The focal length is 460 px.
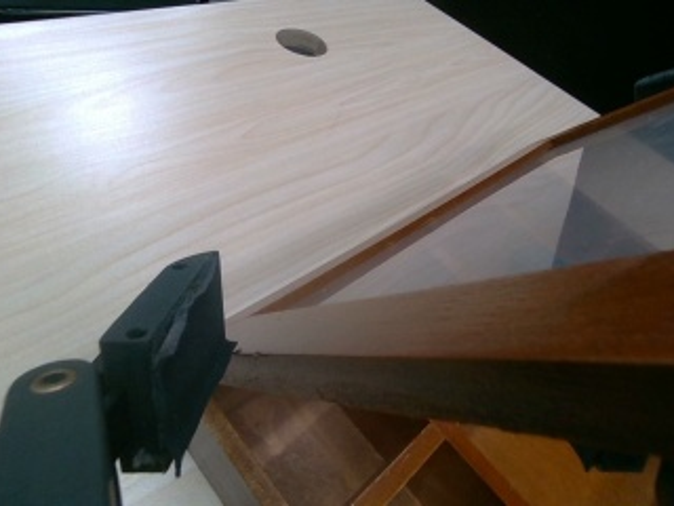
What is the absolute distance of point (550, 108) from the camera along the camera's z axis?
481 millimetres

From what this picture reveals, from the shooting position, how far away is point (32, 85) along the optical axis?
0.291 meters

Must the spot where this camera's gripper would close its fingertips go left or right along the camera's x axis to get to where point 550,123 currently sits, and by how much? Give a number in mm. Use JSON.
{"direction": "right", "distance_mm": 207}

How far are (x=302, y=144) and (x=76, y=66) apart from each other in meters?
0.169

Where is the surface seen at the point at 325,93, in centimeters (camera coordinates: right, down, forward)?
(-1.0, -13.2, 38.0)

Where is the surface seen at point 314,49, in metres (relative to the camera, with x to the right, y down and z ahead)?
(-0.021, -0.191, 0.428)

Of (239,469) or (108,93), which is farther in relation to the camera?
(108,93)

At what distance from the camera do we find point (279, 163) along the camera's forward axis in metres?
0.309

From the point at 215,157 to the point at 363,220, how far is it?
0.104 metres

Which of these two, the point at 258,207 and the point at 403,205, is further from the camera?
the point at 403,205

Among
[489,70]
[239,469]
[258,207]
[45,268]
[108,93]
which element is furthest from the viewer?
[489,70]

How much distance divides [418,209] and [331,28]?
0.250m

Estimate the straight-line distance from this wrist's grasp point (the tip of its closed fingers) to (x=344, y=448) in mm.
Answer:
113

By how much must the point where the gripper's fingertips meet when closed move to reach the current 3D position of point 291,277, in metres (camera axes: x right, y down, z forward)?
(-0.031, 0.006, 0.138)

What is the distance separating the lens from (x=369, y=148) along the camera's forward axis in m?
0.348

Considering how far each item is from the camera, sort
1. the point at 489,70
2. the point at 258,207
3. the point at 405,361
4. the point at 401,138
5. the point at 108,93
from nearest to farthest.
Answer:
1. the point at 405,361
2. the point at 258,207
3. the point at 108,93
4. the point at 401,138
5. the point at 489,70

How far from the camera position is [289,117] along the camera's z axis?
1.134 feet

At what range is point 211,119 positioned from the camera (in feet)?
1.044

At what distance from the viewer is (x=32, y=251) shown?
21.7cm

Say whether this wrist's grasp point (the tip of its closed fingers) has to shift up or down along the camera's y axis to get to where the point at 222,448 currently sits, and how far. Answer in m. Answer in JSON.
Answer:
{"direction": "down", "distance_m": 0.053}

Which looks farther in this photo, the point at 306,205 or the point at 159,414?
the point at 306,205

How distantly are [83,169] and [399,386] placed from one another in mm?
255

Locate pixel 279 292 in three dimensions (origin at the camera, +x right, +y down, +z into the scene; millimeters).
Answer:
(-31, 21, 242)

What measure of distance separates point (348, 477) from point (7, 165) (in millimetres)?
242

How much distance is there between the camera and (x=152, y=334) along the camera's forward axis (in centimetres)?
7.1

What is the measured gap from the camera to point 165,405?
7.1 centimetres

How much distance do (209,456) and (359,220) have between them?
0.172 metres
